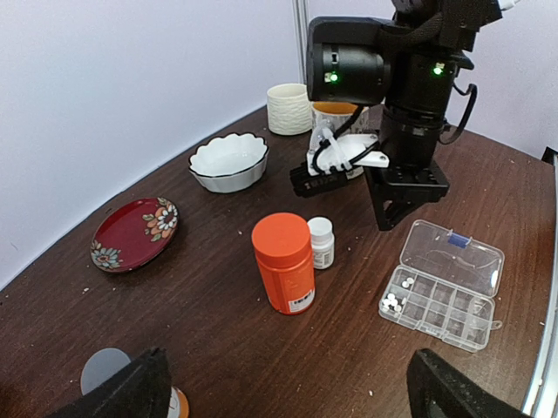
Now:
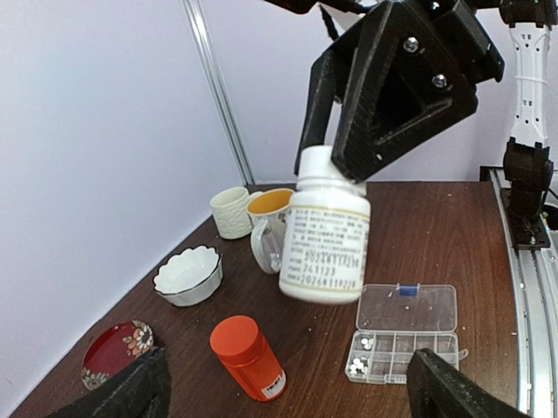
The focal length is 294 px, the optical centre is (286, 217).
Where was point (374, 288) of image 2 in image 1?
[426, 226]
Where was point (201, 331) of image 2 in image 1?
[231, 222]
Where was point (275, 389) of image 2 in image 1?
[302, 304]
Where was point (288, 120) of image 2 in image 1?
hidden
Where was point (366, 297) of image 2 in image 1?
[416, 232]
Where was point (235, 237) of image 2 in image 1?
[286, 133]
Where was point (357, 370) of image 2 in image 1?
[389, 306]
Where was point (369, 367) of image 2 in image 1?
[403, 306]
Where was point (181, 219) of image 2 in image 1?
[230, 104]
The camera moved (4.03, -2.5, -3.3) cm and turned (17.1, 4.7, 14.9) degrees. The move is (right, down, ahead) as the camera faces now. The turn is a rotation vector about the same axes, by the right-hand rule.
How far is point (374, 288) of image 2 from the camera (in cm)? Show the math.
In image 1: (426, 226)
Lens distortion: too large to triangulate
Estimated depth ≈ 41.2 cm
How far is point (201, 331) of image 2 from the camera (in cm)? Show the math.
In image 1: (231, 222)
Lens distortion: too large to triangulate
Estimated depth ≈ 42.8 cm
